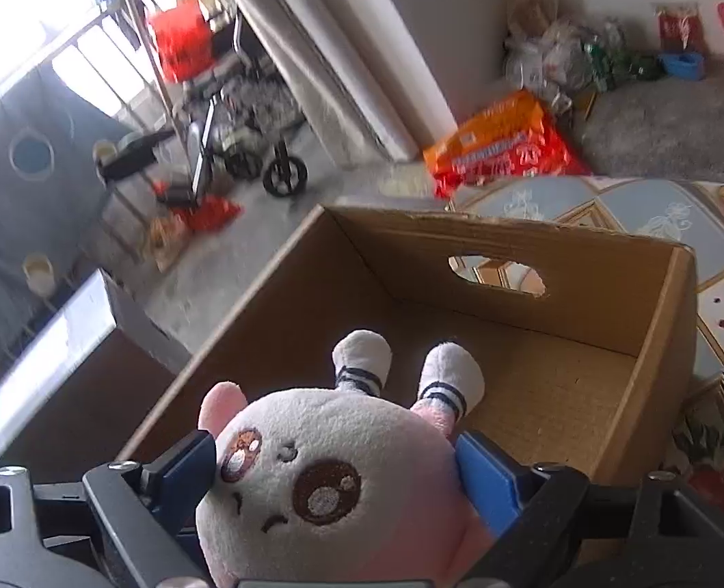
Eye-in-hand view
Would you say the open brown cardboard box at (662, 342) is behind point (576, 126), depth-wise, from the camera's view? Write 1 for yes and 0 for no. 0
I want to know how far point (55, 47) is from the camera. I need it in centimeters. Maybe 182cm.
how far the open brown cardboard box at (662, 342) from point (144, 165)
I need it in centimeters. Estimated: 193cm.
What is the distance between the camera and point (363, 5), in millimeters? It's roughly 1268mm from the lens.
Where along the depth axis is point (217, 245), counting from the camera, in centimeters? It's about 194cm away.
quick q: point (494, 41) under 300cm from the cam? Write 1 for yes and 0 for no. 1
